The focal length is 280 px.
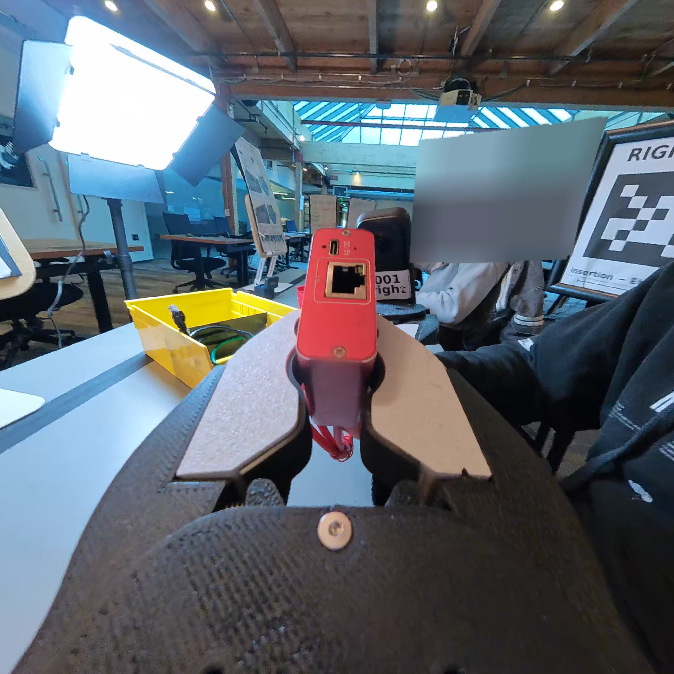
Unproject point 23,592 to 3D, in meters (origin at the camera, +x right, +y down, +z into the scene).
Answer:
(-0.218, 0.178, 0.197)

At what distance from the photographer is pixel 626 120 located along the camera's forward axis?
4.399 metres

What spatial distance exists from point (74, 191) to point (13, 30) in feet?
17.299

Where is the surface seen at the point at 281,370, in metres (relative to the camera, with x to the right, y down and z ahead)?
(-0.018, 0.011, 0.092)

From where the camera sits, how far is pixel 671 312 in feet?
0.874

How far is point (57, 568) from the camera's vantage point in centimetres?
21.1

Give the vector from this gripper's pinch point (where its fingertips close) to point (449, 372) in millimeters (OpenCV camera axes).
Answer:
(37, 21, -52)

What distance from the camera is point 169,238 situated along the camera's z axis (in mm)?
3091

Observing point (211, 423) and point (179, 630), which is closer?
point (179, 630)

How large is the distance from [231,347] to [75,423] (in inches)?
9.74

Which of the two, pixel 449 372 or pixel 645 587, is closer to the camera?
pixel 449 372

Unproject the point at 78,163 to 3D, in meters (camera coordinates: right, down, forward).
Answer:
(-0.519, -0.348, 0.568)

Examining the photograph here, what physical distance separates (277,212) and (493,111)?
18.550 feet

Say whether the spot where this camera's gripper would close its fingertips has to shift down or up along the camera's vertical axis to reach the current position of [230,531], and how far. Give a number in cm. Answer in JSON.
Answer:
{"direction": "down", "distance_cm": 4.3}

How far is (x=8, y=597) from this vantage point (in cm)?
19.4

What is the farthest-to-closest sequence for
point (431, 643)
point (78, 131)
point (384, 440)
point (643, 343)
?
point (78, 131), point (643, 343), point (384, 440), point (431, 643)

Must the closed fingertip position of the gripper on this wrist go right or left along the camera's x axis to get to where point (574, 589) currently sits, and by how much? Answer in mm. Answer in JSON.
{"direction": "right", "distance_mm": 39}

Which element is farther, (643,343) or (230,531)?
(643,343)

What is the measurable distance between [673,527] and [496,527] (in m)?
0.277

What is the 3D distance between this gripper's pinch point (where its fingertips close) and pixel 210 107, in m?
0.650

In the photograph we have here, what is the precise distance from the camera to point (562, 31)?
3.347 m

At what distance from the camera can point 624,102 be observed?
12.402 feet

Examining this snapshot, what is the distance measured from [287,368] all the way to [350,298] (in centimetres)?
3.2

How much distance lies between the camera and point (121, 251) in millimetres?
695

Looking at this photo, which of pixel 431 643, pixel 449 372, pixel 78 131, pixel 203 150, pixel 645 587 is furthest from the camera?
pixel 203 150

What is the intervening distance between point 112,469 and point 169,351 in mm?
194

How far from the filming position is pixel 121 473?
6.2 cm
